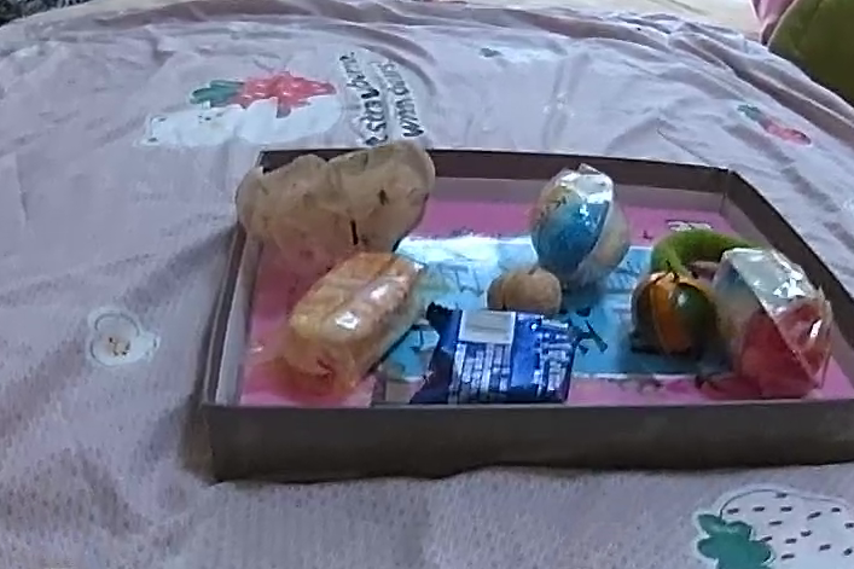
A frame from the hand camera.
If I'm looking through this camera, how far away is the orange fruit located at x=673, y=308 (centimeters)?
about 29.8 centimeters
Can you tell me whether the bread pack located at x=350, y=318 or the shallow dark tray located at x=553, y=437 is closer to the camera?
the shallow dark tray
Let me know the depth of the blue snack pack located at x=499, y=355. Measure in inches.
about 10.9 inches
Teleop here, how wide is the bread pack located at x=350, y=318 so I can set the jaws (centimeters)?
about 4.1 centimeters
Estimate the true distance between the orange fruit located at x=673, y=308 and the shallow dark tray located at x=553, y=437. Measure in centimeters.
about 9.8 centimeters
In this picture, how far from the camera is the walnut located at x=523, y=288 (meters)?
about 0.311 meters
